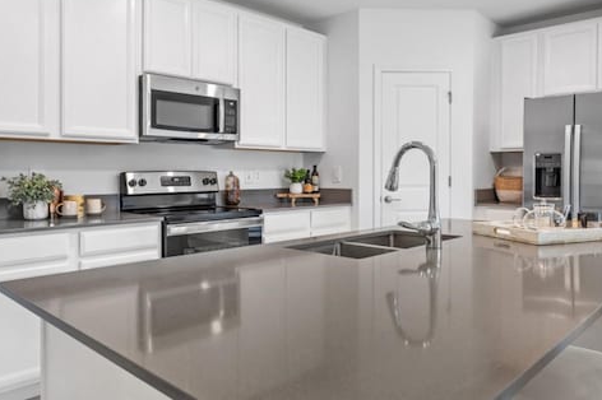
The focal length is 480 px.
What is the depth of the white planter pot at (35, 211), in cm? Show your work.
Endpoints: (22, 210), (49, 210)
Physical size ≈ 14.5 cm
Size in pixels = 49 - 22 = 27 px
Distance from the camera = focal length · physical size / size in pixels = 480 · 14.5 / 27 = 257.8 cm
